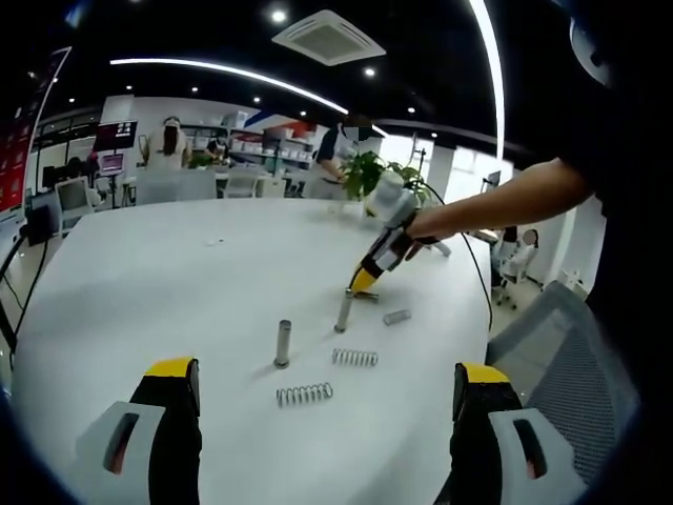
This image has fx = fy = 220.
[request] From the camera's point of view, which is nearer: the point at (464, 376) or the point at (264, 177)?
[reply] point at (464, 376)
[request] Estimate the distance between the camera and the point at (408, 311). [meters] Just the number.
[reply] 0.353
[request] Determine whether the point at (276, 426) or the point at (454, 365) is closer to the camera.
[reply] point at (276, 426)
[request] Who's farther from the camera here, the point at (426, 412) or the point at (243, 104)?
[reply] point at (243, 104)
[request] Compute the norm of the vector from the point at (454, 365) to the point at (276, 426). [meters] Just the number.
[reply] 0.238
